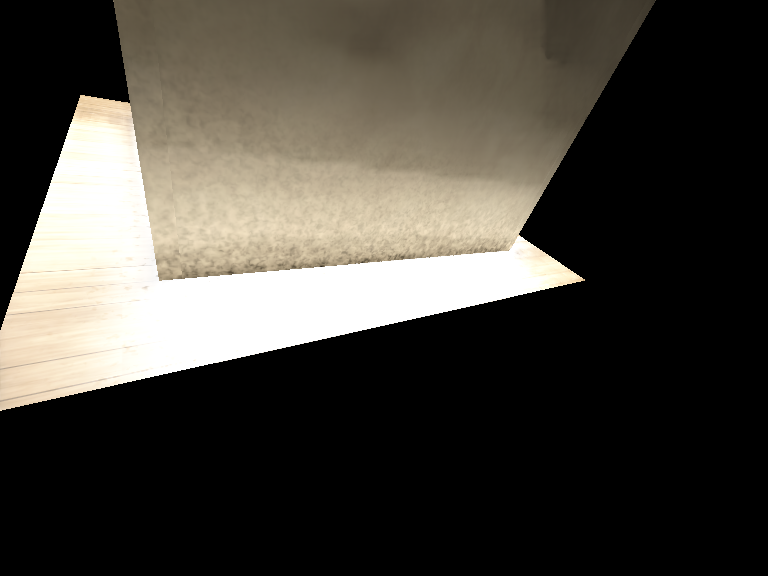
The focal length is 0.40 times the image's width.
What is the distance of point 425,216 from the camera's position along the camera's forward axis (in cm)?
229.6

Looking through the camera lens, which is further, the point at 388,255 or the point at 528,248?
the point at 528,248

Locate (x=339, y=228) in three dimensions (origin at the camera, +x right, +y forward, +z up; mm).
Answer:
(-277, 1970, 371)

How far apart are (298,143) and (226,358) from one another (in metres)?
1.049

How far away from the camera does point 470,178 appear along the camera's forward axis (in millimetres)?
2287

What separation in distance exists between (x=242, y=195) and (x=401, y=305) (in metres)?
1.080

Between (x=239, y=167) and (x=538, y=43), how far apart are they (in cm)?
185.5

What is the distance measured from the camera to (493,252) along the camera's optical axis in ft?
10.155

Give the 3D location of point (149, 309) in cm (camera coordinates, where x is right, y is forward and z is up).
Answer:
(-107.2, 144.5, -9.8)

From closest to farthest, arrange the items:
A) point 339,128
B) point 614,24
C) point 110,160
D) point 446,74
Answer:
point 339,128 → point 446,74 → point 614,24 → point 110,160

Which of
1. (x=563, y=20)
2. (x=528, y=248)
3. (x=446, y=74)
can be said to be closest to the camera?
(x=446, y=74)

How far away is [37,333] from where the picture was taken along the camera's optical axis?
3.983ft

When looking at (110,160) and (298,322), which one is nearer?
(298,322)

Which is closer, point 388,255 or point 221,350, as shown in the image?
point 221,350

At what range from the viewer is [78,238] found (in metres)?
1.678

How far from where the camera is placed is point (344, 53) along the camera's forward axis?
1388 mm

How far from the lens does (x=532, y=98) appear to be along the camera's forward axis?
210.9 cm

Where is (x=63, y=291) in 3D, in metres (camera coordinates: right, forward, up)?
(-1.414, 1.394, -0.015)

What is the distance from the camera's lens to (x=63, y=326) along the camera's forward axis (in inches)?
49.83

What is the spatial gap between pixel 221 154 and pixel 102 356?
3.093ft

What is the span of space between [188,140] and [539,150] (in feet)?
7.864

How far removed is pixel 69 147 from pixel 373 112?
2.495 meters

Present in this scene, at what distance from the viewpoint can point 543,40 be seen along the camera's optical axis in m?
1.869
